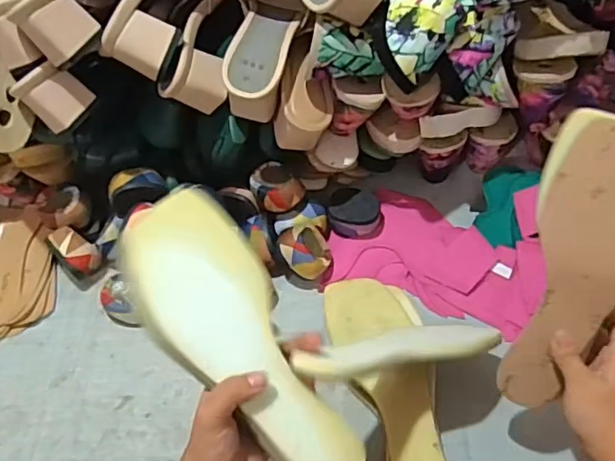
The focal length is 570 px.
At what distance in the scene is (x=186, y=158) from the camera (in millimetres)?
690

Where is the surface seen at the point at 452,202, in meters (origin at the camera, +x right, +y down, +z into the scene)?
(0.180, -0.034, 0.697)

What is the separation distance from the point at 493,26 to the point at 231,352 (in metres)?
0.388

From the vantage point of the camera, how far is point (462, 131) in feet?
2.108

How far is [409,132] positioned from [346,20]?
138 millimetres

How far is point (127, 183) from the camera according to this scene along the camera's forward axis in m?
0.646

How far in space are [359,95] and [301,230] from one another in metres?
0.158

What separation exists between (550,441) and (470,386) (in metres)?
0.087

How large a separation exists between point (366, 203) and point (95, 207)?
33.3 cm

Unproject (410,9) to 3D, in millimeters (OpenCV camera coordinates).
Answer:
(97, -205, 529)

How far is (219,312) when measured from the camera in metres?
0.401

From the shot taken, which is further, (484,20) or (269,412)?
(484,20)

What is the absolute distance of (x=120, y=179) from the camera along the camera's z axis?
0.649 meters

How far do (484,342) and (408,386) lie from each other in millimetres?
83

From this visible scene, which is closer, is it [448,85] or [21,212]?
[448,85]

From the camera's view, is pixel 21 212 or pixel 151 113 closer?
pixel 151 113

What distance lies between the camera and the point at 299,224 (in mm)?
641

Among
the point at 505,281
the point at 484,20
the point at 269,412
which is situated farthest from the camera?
the point at 505,281

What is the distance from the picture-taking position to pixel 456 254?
644 mm

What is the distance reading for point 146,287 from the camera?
395mm

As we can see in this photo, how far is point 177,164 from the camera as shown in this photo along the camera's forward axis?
0.704 meters

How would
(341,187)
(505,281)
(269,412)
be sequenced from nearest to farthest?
(269,412)
(505,281)
(341,187)

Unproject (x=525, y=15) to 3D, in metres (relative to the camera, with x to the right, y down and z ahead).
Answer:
(0.242, -0.237, 0.621)
